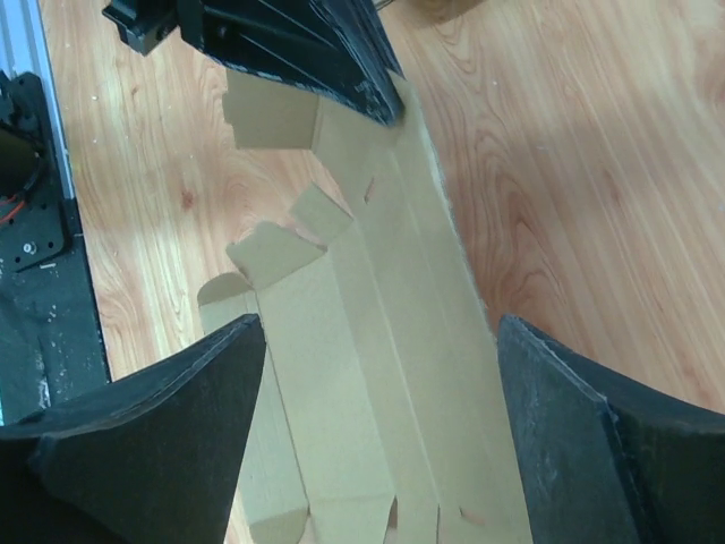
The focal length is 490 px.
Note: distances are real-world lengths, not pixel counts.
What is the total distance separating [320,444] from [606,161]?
0.296m

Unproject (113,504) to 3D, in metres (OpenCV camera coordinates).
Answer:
(-0.035, 0.033, 0.069)

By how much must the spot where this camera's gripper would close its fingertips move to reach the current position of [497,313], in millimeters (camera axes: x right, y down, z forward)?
(99, 13, 201)

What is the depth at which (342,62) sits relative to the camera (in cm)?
18.1

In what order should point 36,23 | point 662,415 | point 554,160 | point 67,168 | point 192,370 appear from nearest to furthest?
1. point 662,415
2. point 192,370
3. point 554,160
4. point 67,168
5. point 36,23

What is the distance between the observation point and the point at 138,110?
0.468 metres

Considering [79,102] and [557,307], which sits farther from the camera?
[79,102]

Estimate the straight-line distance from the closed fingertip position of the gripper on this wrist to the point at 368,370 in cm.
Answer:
21.2

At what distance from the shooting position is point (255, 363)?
142 millimetres

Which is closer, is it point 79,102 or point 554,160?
point 554,160

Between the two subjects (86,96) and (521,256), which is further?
(86,96)

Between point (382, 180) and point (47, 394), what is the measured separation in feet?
1.296

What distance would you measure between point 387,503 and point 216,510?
266mm

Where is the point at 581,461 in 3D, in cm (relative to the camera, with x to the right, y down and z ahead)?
(3.9, 3.4, 8.4)

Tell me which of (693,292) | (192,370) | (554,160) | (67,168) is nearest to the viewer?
(192,370)

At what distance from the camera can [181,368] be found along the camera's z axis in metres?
0.100

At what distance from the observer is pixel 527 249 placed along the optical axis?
350 millimetres

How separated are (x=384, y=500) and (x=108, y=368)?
10.75 inches

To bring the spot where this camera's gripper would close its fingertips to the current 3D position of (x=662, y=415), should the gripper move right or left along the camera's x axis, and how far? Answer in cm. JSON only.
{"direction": "right", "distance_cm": 4.5}

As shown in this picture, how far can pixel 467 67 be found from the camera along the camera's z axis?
0.380 m

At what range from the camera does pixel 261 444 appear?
1.225 feet

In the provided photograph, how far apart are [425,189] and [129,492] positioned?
15.0 centimetres

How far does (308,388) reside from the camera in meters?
0.375

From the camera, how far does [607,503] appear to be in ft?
0.246

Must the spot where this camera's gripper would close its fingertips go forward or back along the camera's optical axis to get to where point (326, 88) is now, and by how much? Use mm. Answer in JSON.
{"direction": "forward", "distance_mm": 43}

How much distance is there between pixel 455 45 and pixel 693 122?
0.602 feet

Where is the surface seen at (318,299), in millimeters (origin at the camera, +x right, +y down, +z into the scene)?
(-33, 21, 380)
